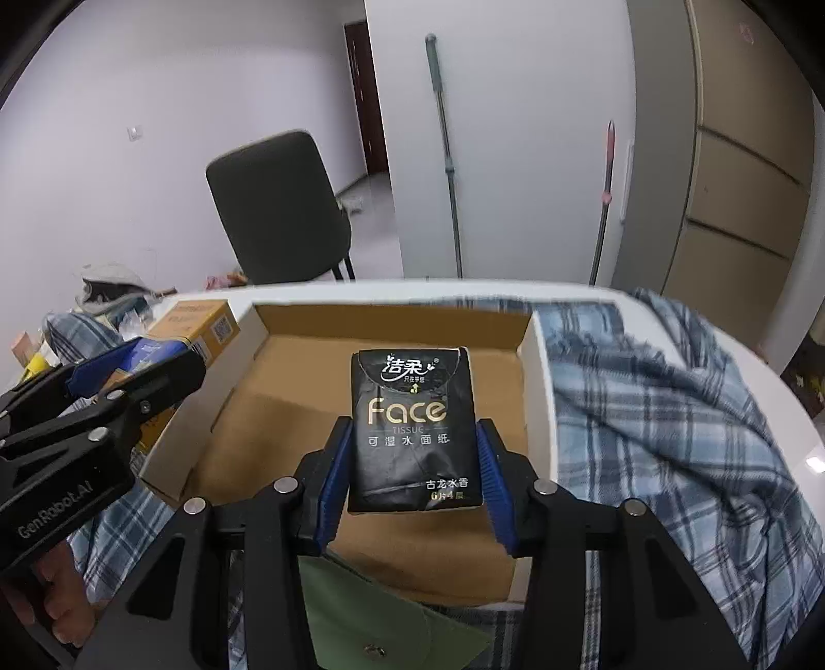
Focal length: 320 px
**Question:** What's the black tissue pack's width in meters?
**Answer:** 0.043 meters.

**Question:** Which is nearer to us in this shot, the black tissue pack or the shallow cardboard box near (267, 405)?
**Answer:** The black tissue pack.

